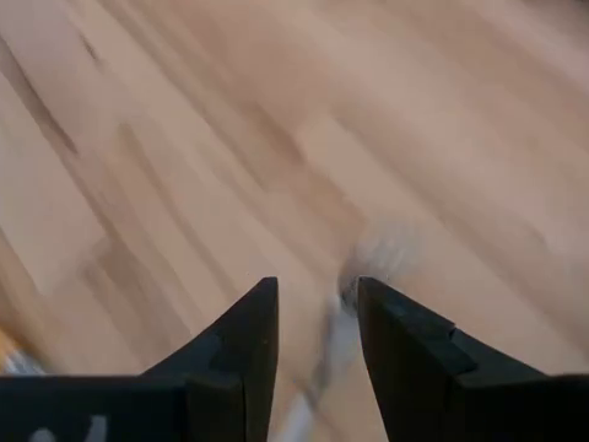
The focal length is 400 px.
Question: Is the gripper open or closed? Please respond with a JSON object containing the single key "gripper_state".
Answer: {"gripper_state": "open"}

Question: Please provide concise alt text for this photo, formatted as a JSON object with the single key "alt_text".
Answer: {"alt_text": "A blurred, silvery fork-like utensil lying on a light wooden surface, seen beyond the black fingers of a gripper."}

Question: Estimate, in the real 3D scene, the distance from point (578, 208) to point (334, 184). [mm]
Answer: About 104 millimeters apart.

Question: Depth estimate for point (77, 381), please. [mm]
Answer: 35 millimeters from the camera.

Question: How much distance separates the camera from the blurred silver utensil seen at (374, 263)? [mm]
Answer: Approximately 173 millimeters.

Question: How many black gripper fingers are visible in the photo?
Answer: Two gripper fingers.

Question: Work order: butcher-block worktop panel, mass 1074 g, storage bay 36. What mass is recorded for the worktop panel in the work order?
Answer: The recorded mass of the worktop panel is 1074 g.

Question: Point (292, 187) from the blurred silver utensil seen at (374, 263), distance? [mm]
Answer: My estimate is 51 millimeters.

